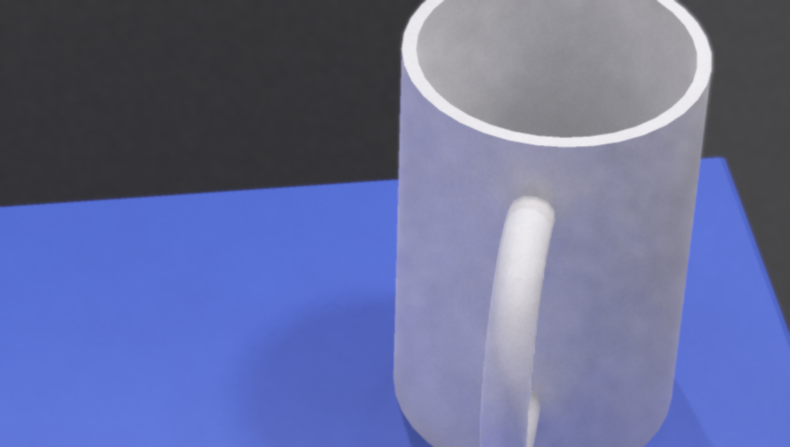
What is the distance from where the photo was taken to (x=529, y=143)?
1.747 ft

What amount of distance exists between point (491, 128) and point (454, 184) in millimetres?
19

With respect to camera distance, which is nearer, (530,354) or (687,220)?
(530,354)

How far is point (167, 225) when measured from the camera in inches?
26.03

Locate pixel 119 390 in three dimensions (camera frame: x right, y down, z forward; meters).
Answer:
(-0.065, 0.040, 0.614)

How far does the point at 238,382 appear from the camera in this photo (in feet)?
2.025

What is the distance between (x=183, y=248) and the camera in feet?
2.148

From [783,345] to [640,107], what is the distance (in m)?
0.078

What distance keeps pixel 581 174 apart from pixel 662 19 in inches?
2.15

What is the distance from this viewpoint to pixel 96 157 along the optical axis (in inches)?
35.85

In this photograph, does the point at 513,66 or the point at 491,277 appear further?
the point at 513,66

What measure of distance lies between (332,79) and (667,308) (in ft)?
1.116

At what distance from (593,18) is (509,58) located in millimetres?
22

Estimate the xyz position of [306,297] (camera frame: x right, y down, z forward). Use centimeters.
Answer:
(-2.2, 1.8, 64.1)

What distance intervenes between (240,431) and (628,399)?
0.299ft

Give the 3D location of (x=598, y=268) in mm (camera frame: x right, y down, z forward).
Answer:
(44, 10, 555)

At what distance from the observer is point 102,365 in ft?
2.037

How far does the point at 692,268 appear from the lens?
25.68 inches

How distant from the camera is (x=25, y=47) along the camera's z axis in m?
0.877

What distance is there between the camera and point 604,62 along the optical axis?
59.3cm
